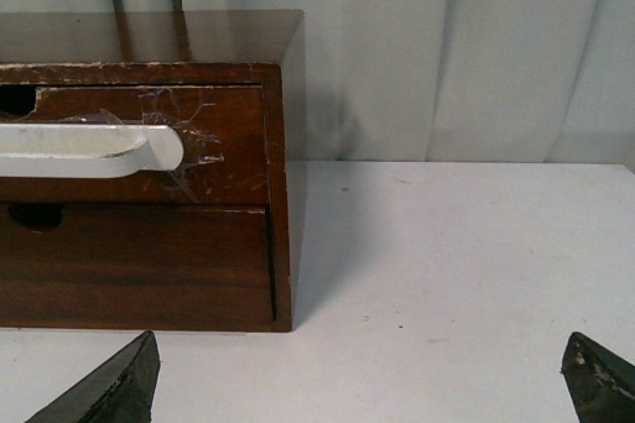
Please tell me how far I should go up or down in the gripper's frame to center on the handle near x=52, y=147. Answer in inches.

1.4 inches down

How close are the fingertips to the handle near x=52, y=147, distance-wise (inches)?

roughly 10.7 inches

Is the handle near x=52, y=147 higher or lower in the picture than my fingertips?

higher

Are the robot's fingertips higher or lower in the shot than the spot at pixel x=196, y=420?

higher

